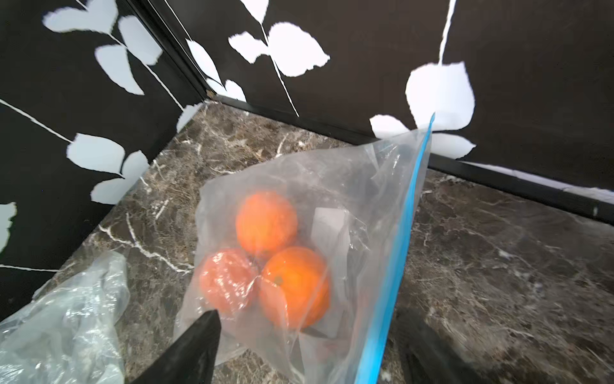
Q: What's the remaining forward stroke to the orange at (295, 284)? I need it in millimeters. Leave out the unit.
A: 91
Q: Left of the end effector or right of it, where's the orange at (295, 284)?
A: left
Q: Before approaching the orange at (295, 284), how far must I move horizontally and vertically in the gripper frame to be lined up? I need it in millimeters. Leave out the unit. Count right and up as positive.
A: [-10, -78]
